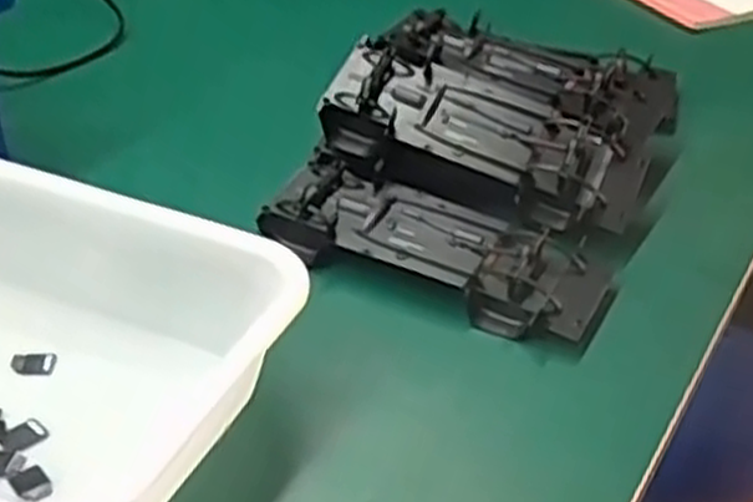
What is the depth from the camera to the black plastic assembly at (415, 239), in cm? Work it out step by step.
Edges: (278, 194), (601, 319)
Physical size parallel to the image plane ≈ 19.5 cm
Size in the image = √((601 - 278)² + (319 - 194)²) = 346 px
Focal length ≈ 940 px
Depth = focal length × physical size / size in the image = 940 × 19.5 / 346 = 53.0 cm
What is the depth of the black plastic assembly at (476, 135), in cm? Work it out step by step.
Edges: (340, 69), (650, 167)
Physical size parallel to the image plane ≈ 19.9 cm
Size in the image = √((650 - 340)² + (167 - 69)²) = 325 px
Depth = focal length × physical size / size in the image = 940 × 19.9 / 325 = 57.6 cm
